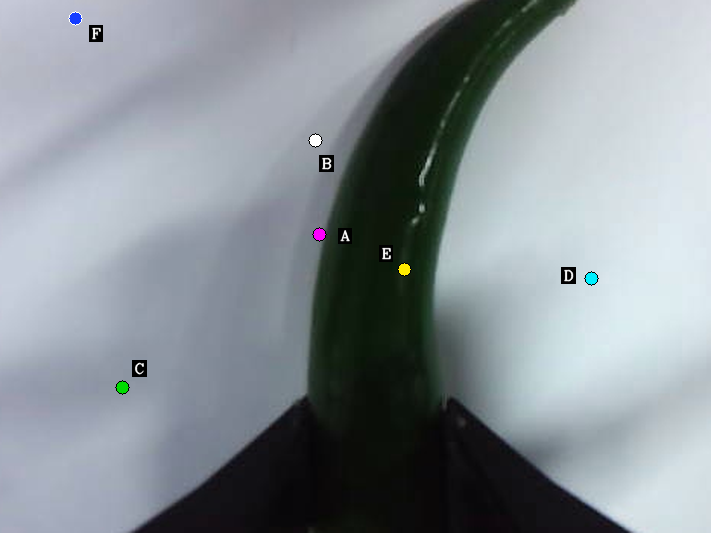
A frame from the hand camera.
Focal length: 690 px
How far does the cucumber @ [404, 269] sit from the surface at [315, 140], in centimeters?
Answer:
4 cm.
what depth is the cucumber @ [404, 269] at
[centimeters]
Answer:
12 cm.
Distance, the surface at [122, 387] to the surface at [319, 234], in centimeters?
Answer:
5 cm.
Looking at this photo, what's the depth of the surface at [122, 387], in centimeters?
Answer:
15 cm.
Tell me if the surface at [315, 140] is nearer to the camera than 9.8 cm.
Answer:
No.
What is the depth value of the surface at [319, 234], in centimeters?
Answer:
15 cm.
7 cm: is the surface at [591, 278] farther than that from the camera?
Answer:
Yes.
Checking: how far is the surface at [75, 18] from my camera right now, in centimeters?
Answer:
14 cm.
